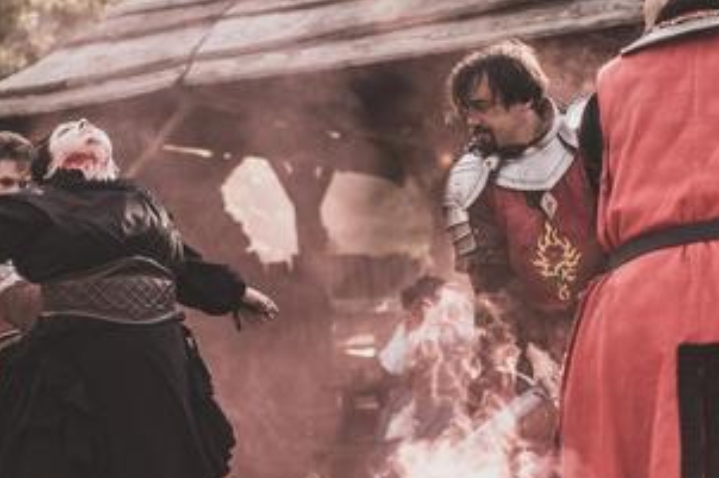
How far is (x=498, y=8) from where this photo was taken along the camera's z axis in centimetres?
778

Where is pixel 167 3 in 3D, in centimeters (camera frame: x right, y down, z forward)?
(-142, -173, 988)

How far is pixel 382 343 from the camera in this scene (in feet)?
33.4

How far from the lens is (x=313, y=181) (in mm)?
11666

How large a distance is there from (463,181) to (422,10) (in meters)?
4.37

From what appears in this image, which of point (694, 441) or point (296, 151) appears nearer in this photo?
point (694, 441)

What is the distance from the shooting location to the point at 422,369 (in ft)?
27.3

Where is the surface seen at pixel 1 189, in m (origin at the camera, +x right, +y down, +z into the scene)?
(-1.60, -0.23, 5.89)

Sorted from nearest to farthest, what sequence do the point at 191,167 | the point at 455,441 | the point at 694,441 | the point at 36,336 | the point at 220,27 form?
the point at 694,441, the point at 36,336, the point at 455,441, the point at 220,27, the point at 191,167

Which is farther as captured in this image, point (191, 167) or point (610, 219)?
point (191, 167)

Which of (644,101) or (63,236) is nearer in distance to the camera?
(644,101)

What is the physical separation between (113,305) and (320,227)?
695 cm

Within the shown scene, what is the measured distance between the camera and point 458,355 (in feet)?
27.1

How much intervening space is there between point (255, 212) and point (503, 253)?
13736mm

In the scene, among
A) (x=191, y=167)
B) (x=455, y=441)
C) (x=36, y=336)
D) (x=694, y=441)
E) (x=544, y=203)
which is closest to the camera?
(x=694, y=441)

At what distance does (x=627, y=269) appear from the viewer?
3.07m

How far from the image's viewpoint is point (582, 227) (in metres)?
3.76

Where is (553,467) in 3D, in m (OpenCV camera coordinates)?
(0.51, 0.60, 3.45)

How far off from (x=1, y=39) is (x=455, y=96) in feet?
60.6

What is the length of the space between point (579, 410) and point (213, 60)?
226 inches

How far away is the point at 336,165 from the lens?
38.2 feet

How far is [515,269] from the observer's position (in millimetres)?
3920

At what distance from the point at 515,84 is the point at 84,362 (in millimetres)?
1773
